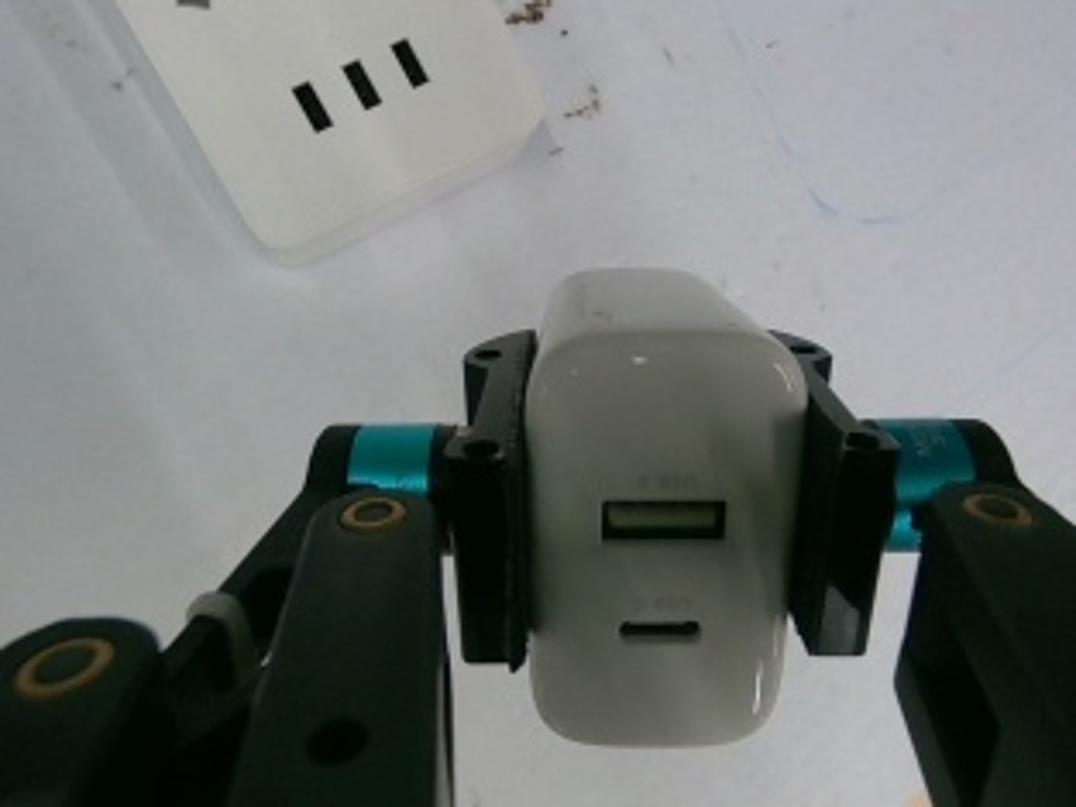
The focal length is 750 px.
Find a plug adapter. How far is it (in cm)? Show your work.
Location: (665, 386)
Endpoints: (534, 506), (795, 506)
Size in the image = 795 - 534 = 261 px
True size ≈ 3.1 cm
Distance = focal length × true size / size in the image = 750 × 3.1 / 261 = 8.9 cm
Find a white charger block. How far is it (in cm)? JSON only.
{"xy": [352, 87], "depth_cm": 19.1}
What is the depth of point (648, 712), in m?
0.10
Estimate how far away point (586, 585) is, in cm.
9.2
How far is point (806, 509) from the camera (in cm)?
9.0
